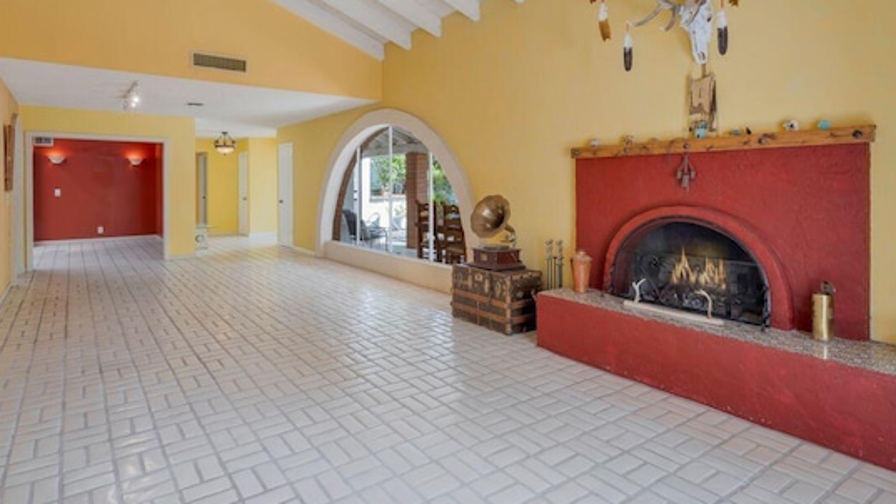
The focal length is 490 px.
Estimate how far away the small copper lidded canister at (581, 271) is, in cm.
393.8
